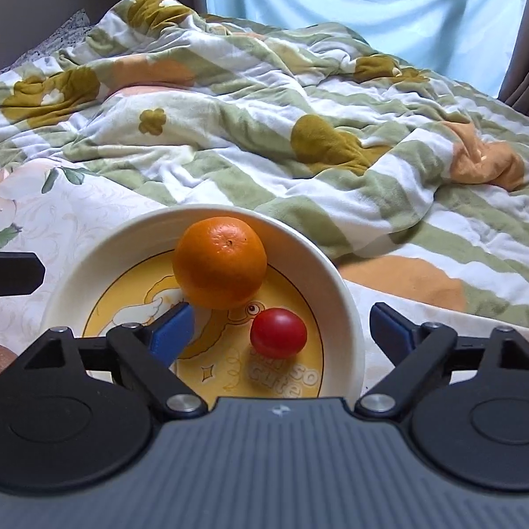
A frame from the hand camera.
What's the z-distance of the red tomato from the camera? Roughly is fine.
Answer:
0.18 meters
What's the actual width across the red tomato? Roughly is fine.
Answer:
0.03 meters
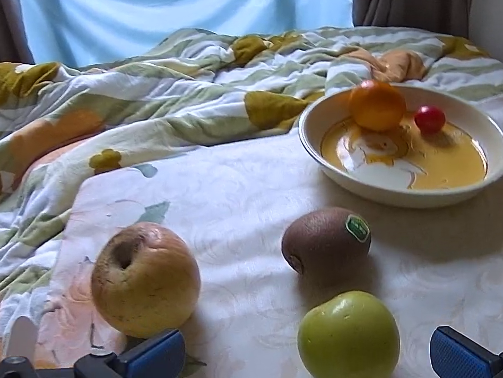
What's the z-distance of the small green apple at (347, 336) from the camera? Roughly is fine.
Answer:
0.19 meters
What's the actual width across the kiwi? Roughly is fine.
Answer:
0.06 meters
